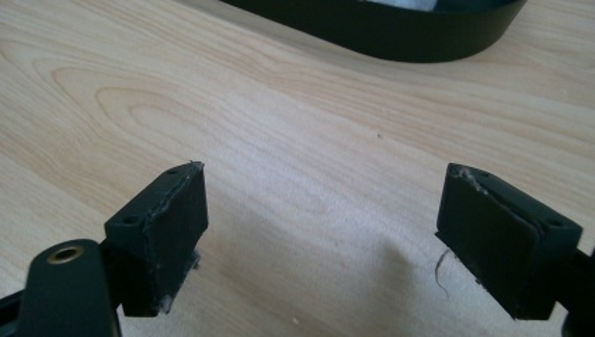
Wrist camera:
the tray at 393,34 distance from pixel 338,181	0.085 meters
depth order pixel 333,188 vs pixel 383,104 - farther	pixel 383,104
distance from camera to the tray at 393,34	0.155 meters
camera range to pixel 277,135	0.140 meters
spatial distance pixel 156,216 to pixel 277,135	0.082 meters
